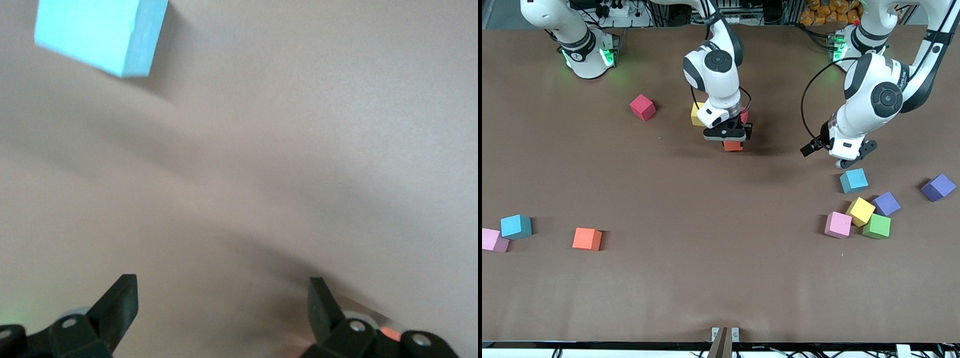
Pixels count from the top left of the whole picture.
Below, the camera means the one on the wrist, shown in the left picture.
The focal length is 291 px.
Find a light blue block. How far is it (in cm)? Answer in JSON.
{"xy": [101, 33], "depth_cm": 18.5}
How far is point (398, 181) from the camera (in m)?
0.287
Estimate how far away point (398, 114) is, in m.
0.263
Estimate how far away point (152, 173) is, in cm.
28.0
